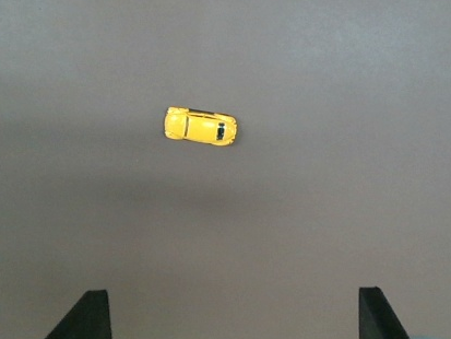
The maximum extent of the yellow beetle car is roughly 10.5 centimetres.
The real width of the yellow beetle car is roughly 4.6 centimetres.
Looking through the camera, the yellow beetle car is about 60.4 centimetres away.
